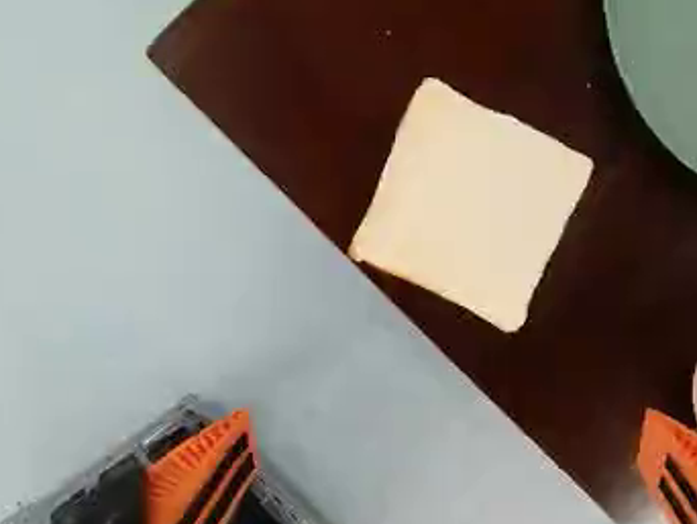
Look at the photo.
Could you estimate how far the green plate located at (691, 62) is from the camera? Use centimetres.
27.6
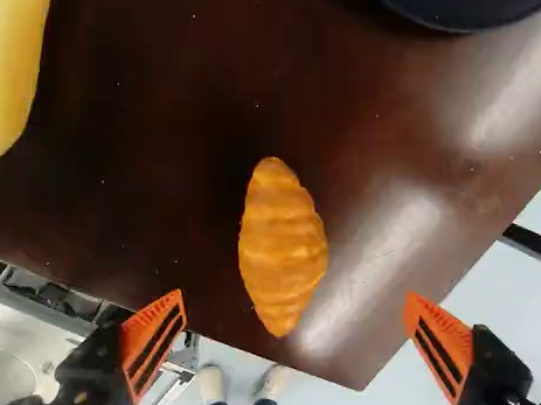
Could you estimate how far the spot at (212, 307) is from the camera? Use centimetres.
23.5
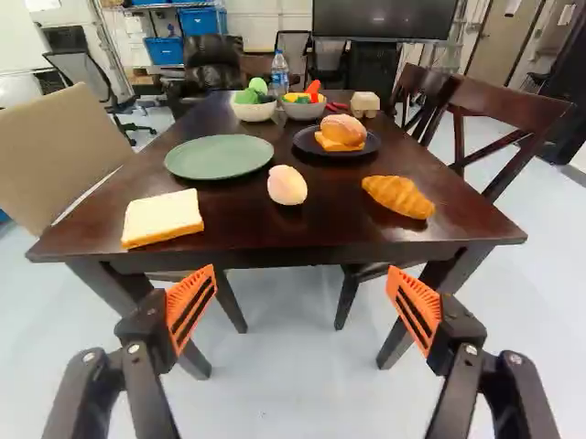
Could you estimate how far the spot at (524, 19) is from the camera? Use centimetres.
307.8
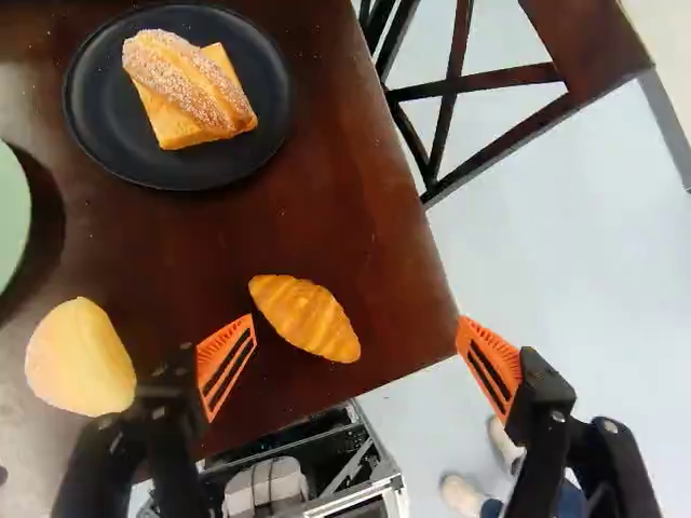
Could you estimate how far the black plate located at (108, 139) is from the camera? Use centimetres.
27.6
